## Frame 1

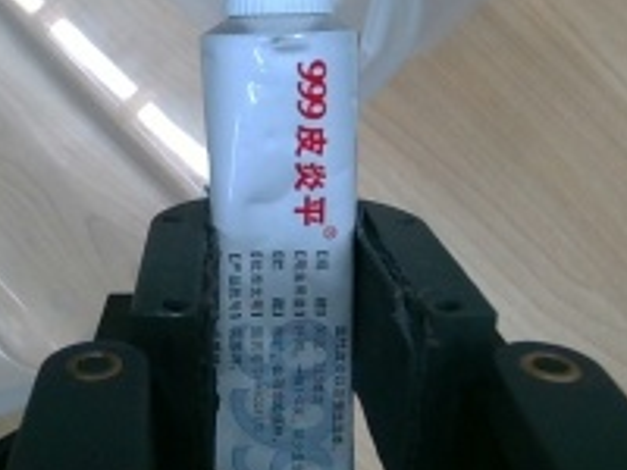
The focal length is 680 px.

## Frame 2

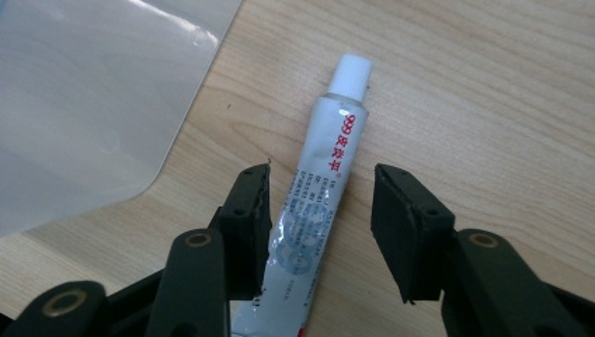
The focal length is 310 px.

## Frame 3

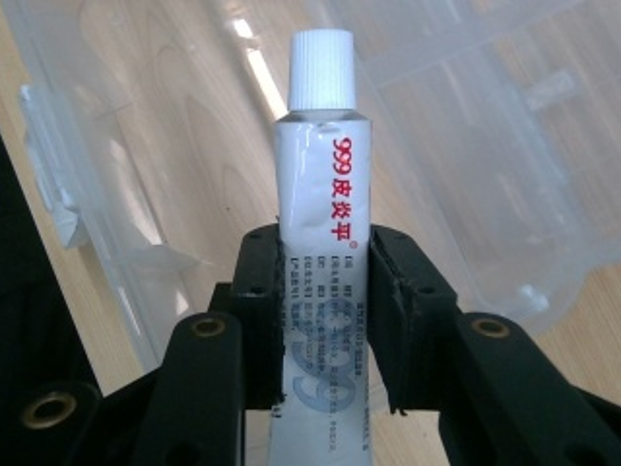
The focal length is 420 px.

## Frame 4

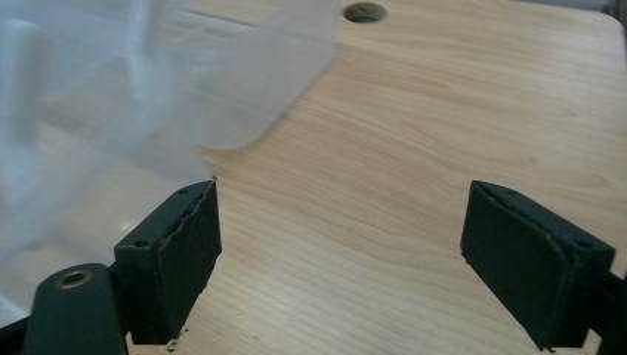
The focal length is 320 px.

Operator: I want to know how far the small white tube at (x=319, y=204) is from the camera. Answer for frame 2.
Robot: 0.120 m.
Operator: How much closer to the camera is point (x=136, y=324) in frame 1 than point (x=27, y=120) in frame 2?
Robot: 0.068 m.
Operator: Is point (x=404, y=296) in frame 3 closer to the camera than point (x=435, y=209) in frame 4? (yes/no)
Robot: Yes.
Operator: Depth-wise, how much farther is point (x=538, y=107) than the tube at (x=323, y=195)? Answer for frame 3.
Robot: 0.206 m.
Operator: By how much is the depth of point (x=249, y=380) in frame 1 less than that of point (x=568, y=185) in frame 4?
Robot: 0.114 m.
